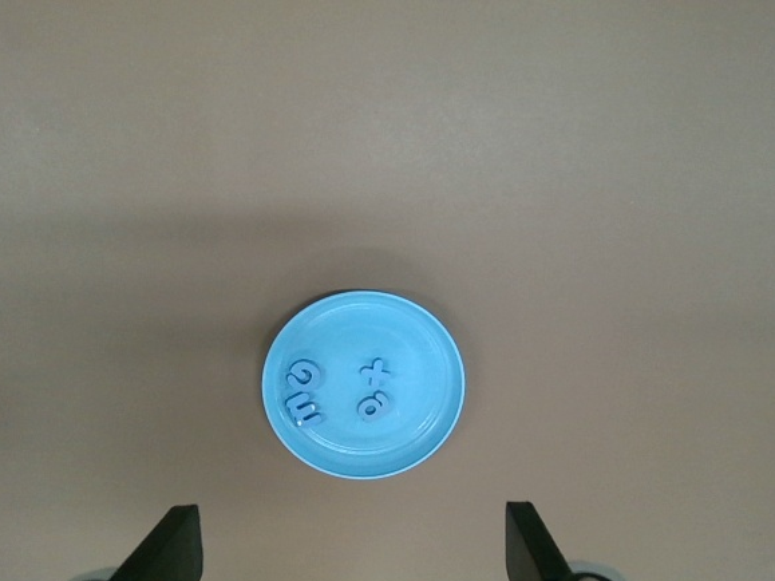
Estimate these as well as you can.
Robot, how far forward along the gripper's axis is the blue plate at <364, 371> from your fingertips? It's 35.4 centimetres.
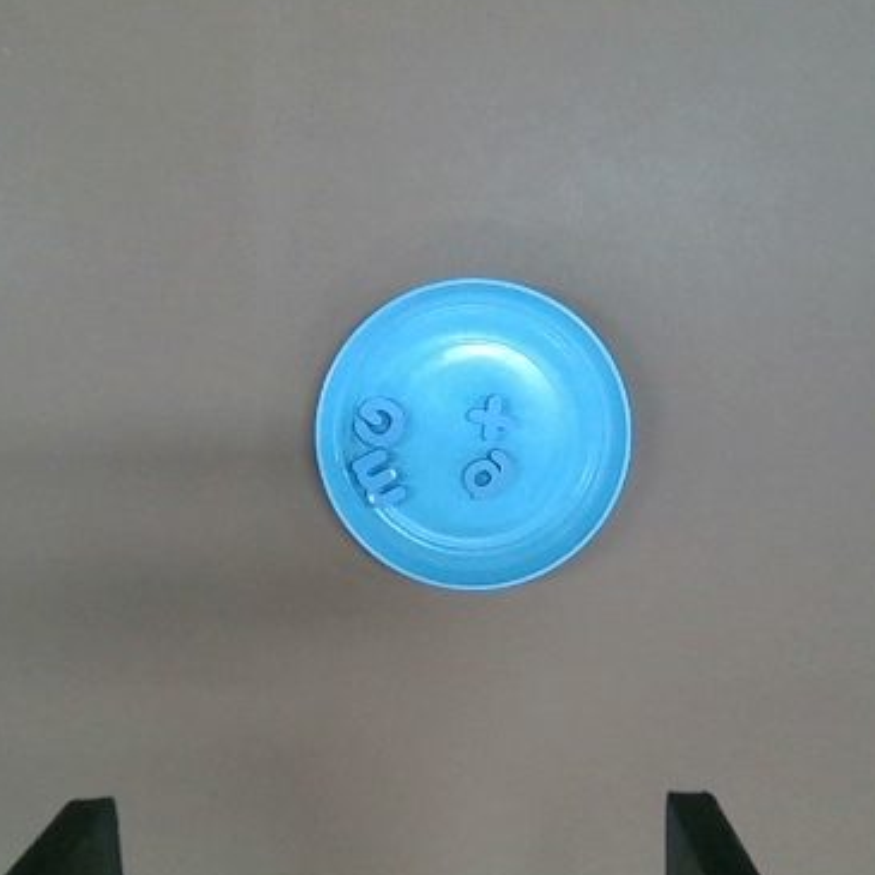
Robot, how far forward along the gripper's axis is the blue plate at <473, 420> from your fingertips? It's 44.5 centimetres.
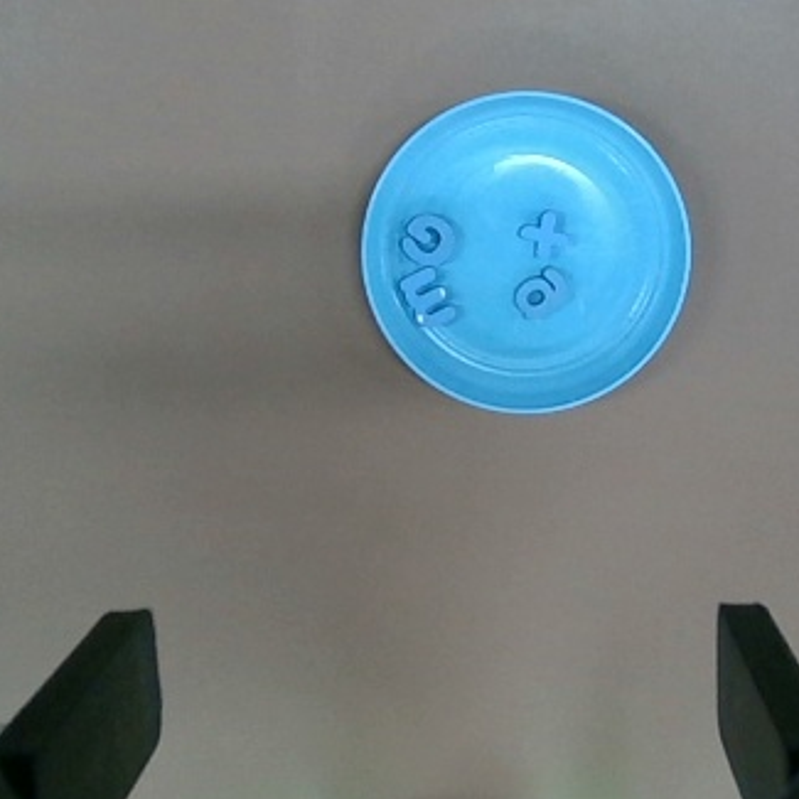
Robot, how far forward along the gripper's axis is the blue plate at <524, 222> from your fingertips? It's 43.3 centimetres.
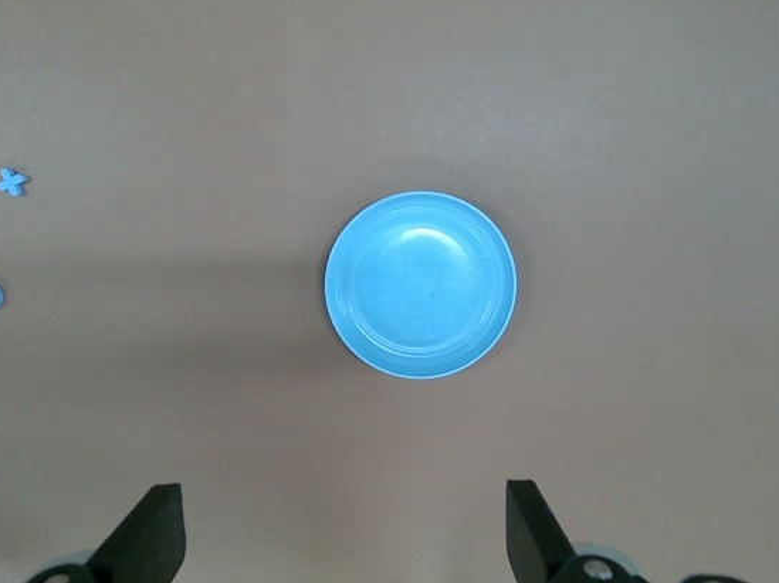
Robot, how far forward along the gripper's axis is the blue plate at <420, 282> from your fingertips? It's 42.8 centimetres.
